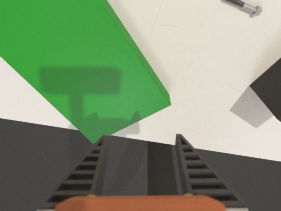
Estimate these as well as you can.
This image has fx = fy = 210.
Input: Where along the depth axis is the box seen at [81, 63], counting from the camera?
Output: The depth is 20 centimeters.
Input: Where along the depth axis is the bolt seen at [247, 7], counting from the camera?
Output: The depth is 19 centimeters.
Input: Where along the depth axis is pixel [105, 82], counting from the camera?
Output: The depth is 22 centimeters.
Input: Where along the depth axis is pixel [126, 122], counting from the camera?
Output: The depth is 25 centimeters.
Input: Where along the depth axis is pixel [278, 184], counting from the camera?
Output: The depth is 134 centimeters.
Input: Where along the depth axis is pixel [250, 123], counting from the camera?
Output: The depth is 27 centimeters.
